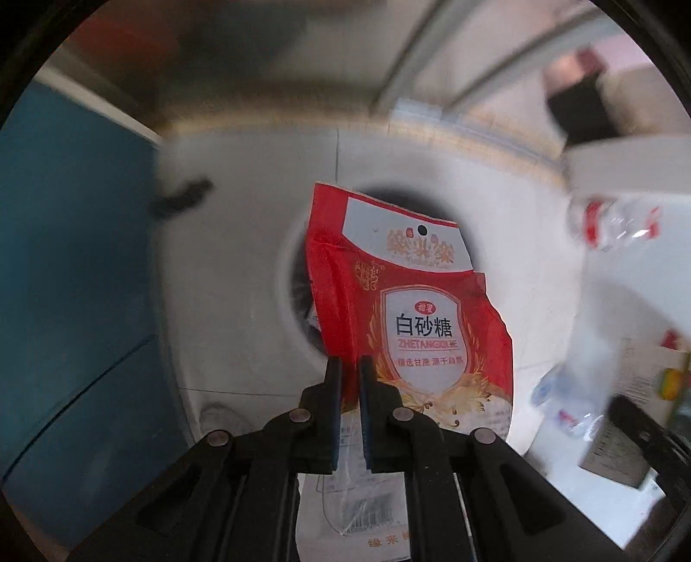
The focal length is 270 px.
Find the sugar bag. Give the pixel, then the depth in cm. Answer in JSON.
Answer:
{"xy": [410, 311], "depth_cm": 15.1}

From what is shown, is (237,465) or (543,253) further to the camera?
(543,253)

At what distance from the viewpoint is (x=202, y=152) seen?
0.456m

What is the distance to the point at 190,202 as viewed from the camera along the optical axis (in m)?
0.473

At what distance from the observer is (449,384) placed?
13.5 centimetres

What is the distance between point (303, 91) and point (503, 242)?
61.0 cm

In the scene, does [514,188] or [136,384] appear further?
[514,188]

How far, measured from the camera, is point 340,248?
152mm

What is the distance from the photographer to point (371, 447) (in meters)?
0.071

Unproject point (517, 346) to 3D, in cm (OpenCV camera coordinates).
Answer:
(53.9, 17.2, 70.4)

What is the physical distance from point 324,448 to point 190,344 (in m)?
0.590

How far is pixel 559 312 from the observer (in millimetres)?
717

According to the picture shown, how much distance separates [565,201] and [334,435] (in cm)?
99.6

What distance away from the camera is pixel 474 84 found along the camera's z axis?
34.0 cm

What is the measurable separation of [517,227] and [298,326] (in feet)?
2.138

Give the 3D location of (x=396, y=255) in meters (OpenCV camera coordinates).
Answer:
(0.031, -0.023, 0.163)

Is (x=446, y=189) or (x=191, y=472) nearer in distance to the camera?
(x=191, y=472)

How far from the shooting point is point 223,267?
51.4cm
